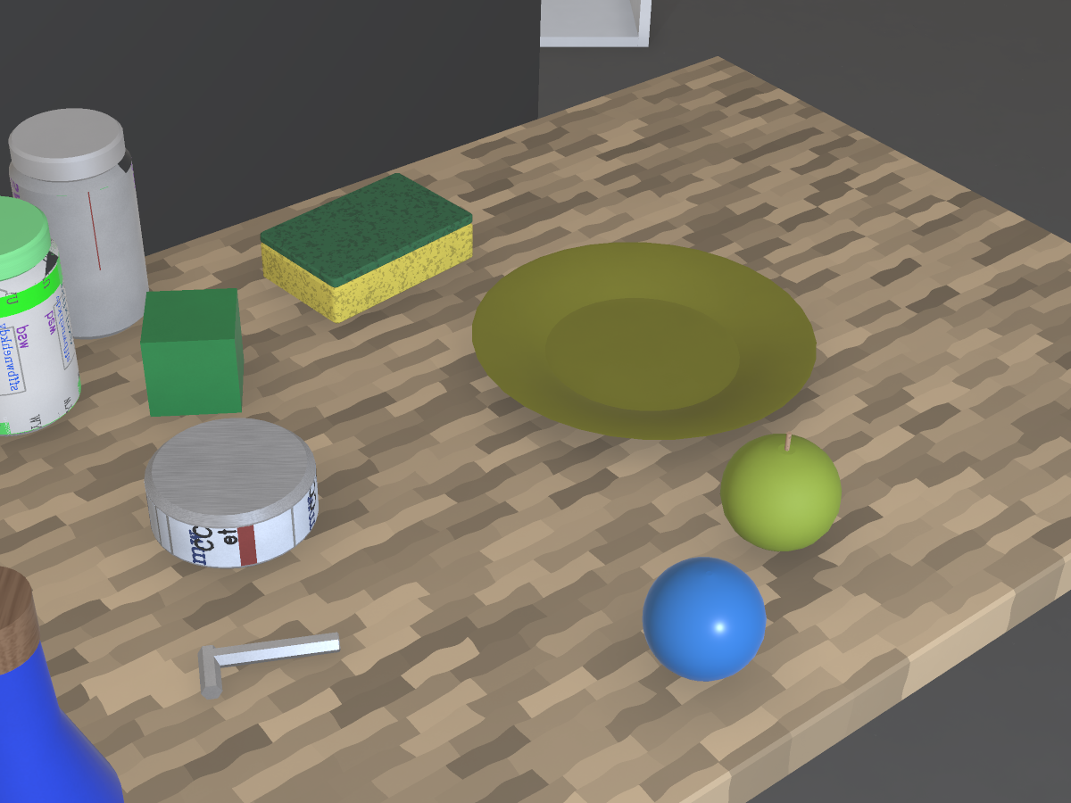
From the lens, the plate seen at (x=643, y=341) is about 101.0 centimeters away.
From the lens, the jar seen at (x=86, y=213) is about 94.9 centimeters away.
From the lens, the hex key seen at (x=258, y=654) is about 79.7 centimeters away.
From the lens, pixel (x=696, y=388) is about 97.4 centimeters away.
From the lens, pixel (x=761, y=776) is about 77.5 centimeters away.
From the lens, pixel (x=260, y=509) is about 83.5 centimeters away.
